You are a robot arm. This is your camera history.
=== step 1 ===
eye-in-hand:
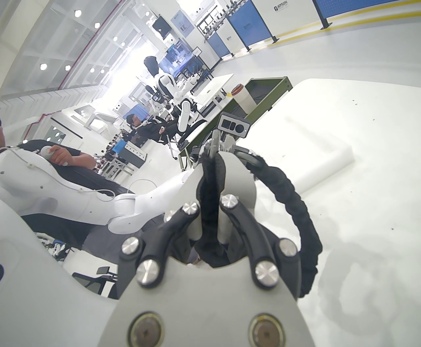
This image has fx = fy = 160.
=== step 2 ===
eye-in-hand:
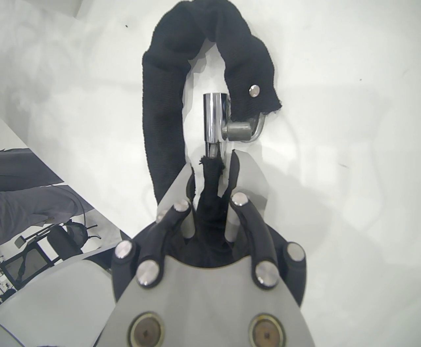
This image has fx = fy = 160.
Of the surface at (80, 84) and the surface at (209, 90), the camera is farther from the surface at (80, 84).
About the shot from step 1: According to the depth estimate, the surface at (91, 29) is 4.2 m from the camera.
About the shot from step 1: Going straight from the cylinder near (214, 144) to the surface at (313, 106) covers 0.5 m.
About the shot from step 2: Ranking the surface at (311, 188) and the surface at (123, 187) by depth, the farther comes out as the surface at (123, 187).
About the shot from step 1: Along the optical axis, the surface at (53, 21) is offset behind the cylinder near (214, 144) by 3.0 m.
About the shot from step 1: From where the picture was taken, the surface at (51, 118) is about 4.7 m away.
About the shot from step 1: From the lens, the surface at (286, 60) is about 2.5 m away.
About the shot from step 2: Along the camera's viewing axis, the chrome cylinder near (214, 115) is 0.1 m out.
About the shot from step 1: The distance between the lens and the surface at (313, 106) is 0.5 m.
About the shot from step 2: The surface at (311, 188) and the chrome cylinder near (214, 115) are 0.1 m apart.
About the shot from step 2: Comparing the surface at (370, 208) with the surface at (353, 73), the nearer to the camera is the surface at (353, 73).
